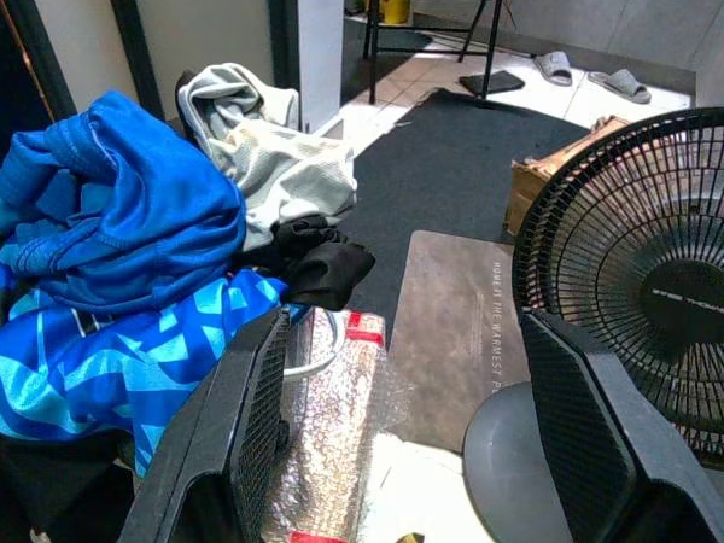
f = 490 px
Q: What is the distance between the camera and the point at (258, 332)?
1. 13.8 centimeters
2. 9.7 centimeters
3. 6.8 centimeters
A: 2
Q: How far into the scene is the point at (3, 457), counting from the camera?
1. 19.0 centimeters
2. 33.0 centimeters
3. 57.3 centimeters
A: 2
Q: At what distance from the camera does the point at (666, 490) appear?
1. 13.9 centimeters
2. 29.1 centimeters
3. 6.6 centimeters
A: 3
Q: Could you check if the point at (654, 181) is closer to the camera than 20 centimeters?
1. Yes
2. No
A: 2
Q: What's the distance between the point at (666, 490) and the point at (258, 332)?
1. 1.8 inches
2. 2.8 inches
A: 2
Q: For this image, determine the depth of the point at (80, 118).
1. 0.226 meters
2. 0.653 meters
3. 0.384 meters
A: 3
